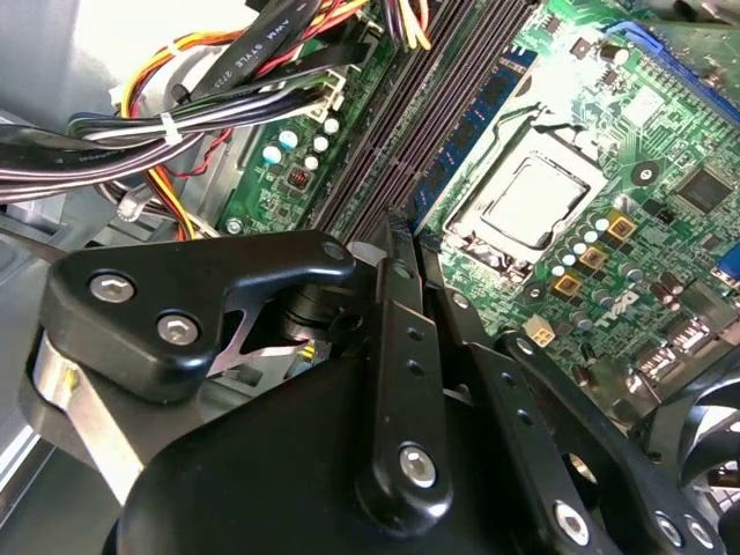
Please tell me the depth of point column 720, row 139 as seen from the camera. That's 19 centimetres.
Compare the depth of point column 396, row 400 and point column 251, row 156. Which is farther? It would be point column 251, row 156.
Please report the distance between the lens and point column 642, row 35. Somewhere near 16 centimetres.
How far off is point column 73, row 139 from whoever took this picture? Approximately 13 centimetres.
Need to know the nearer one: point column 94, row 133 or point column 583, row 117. Should be point column 94, row 133.
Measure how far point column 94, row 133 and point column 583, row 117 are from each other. approx 18 centimetres
